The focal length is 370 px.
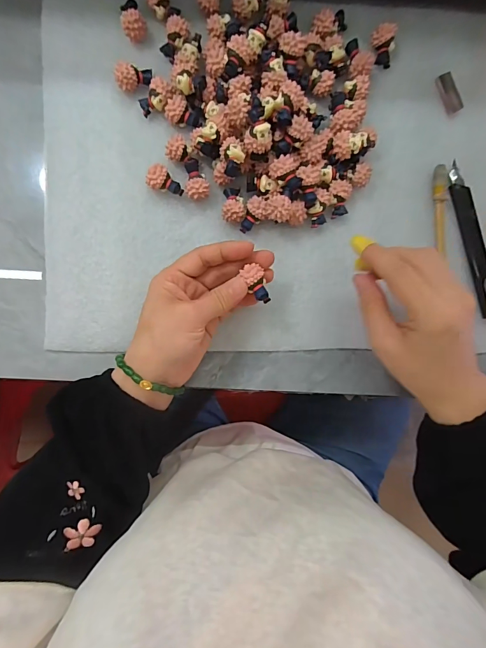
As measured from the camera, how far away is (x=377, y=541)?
0.234 m

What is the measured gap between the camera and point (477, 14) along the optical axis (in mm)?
346

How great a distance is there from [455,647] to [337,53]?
41.3 cm

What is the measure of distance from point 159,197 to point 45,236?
0.102 m

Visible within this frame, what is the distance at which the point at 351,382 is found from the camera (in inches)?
13.08

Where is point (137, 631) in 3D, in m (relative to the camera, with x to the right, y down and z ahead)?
(-0.051, 0.148, 0.171)

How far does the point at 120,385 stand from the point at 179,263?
99mm

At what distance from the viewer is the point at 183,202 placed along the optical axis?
0.318 meters

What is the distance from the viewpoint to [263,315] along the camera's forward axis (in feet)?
1.064

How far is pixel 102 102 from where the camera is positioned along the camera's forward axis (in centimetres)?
31.2

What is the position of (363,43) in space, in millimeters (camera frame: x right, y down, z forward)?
(103, -242, 329)

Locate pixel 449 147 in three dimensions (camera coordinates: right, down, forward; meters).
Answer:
(0.182, -0.156, 0.337)

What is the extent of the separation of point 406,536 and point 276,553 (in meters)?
0.090

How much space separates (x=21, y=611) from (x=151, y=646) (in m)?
0.107

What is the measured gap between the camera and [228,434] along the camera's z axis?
43.2cm

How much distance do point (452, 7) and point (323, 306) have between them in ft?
0.940

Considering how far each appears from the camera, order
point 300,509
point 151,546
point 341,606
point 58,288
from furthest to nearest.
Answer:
point 58,288
point 300,509
point 151,546
point 341,606

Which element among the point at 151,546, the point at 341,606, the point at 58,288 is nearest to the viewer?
the point at 341,606

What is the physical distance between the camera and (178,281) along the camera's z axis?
0.276 m

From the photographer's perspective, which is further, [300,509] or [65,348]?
[65,348]

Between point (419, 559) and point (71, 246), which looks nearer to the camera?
point (419, 559)

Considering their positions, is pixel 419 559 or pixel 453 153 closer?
pixel 419 559

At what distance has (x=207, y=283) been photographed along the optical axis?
0.954 ft
